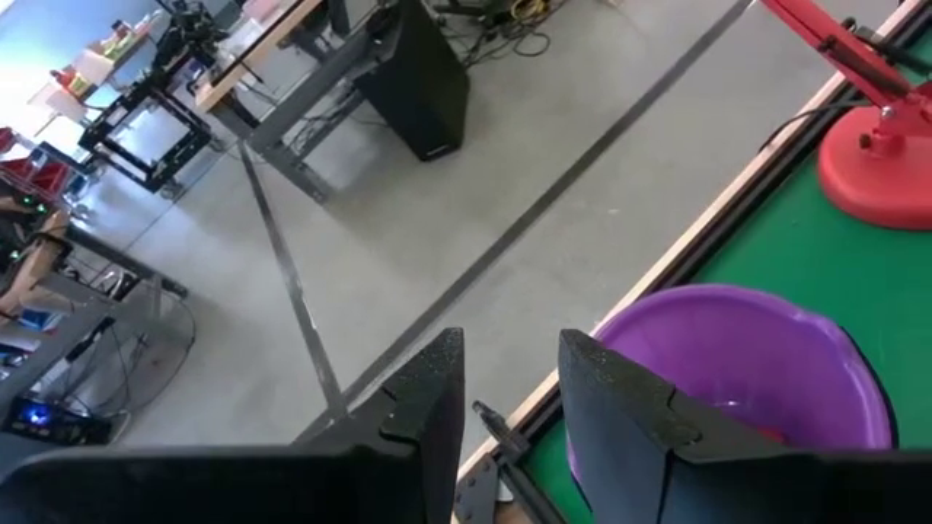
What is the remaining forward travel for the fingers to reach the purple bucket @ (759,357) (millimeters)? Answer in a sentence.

Along the tool axis, the purple bucket @ (759,357) sits beyond the tool tip by 188 mm.

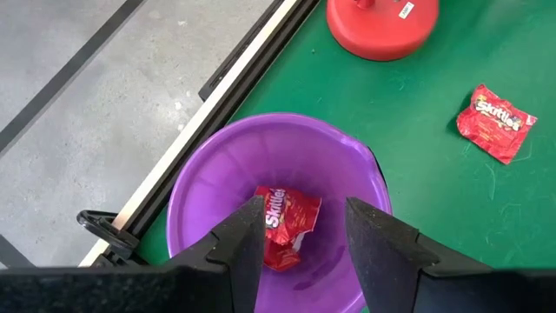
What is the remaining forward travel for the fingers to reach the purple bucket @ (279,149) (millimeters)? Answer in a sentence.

Along the tool axis, the purple bucket @ (279,149) sits beyond the tool tip by 155 mm.

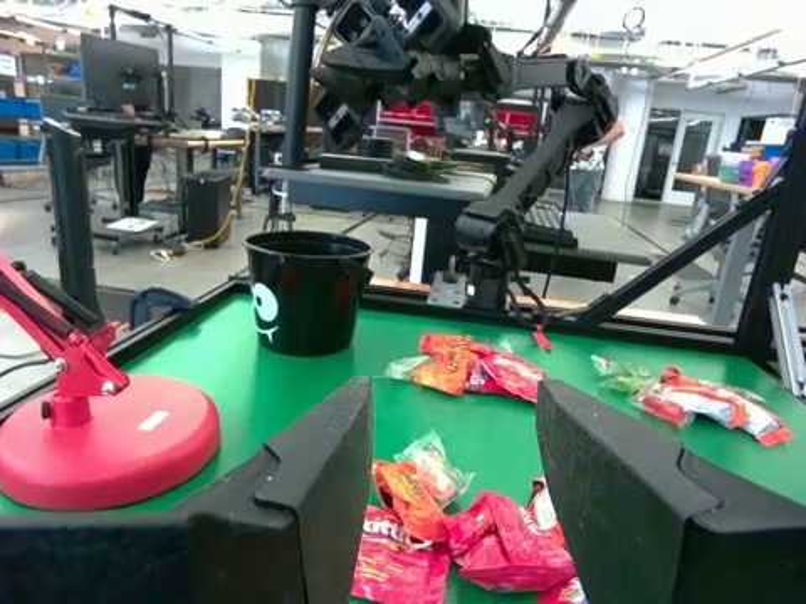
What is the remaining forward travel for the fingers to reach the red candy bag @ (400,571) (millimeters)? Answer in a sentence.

Along the tool axis, the red candy bag @ (400,571) sits beyond the tool tip by 142 mm.

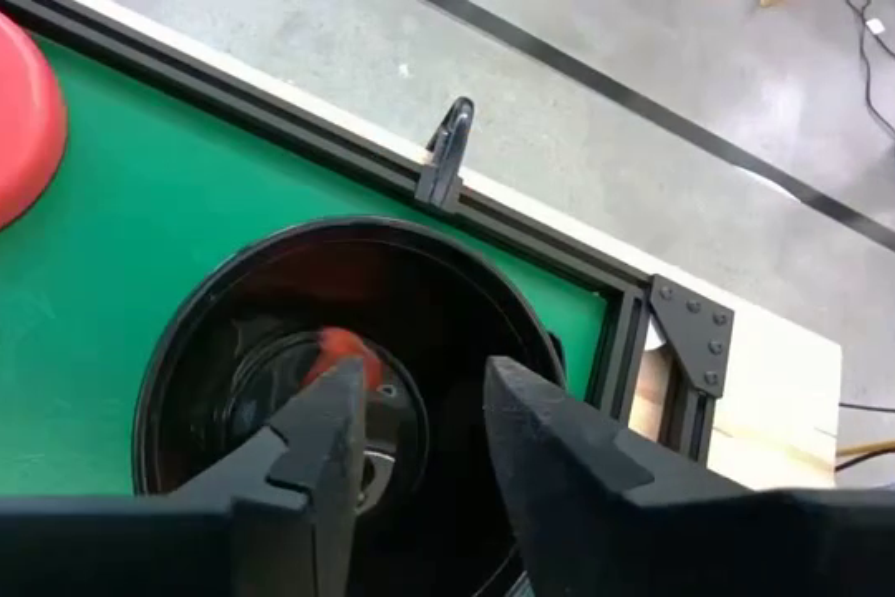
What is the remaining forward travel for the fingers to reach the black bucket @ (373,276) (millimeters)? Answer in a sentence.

Along the tool axis, the black bucket @ (373,276) sits beyond the tool tip by 112 mm.

